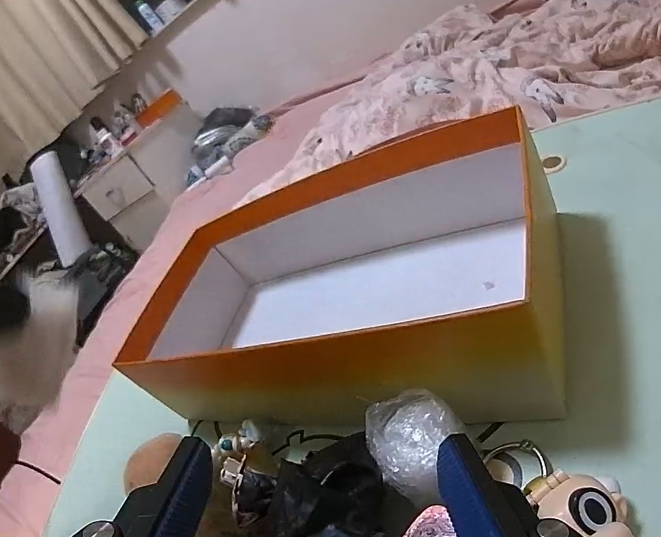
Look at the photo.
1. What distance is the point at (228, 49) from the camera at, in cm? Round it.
150
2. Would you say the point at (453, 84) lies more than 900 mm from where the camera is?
nope
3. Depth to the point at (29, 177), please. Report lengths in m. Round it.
2.00
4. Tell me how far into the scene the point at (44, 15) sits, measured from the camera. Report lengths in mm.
1419
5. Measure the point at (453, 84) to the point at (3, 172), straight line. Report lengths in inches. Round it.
102
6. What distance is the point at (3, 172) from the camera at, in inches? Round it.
82
